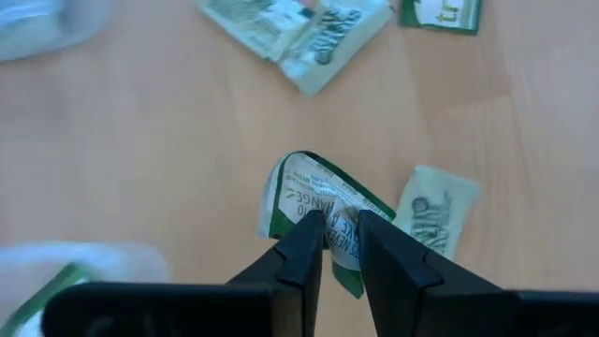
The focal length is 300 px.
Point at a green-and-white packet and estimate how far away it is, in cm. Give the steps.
Pixel: (348, 20)
Endpoints: (313, 16), (353, 54)
Size in the image = sqrt((353 - 313)^2 + (54 - 16)^2) = 55 px
Physical size ≈ 2.9 cm
Depth = focal length * physical size / size in the image = 300 * 2.9 / 55 = 15.8 cm
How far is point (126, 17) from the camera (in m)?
0.165
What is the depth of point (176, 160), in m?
0.162
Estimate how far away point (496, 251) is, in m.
0.151
